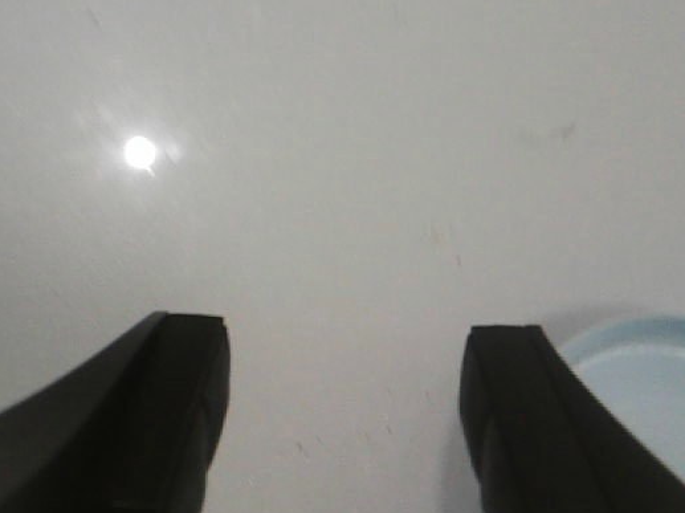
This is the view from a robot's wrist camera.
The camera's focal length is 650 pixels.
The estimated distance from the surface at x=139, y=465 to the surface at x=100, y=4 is 13 inches.
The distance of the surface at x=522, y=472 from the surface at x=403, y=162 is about 11 inches.
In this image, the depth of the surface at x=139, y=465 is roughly 3 inches.
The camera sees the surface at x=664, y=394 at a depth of 13 inches.
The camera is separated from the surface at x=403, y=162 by 14 inches.
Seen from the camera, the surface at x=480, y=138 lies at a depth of 14 inches.
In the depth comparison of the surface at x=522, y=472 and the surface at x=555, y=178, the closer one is the surface at x=522, y=472.
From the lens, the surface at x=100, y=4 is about 14 inches away.
